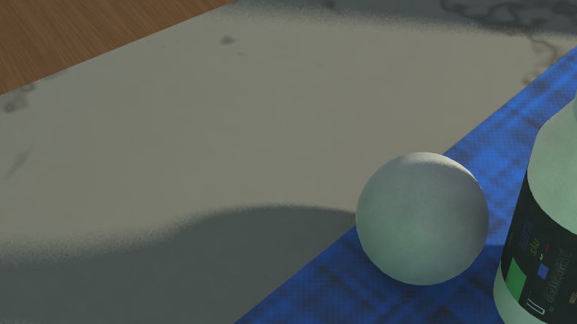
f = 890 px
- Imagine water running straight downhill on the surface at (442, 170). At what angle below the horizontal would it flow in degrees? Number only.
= 12
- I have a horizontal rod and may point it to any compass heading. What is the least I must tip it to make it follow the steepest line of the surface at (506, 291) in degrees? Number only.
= 89
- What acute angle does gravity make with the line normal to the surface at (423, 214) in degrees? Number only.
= 37
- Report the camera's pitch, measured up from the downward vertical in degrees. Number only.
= 42
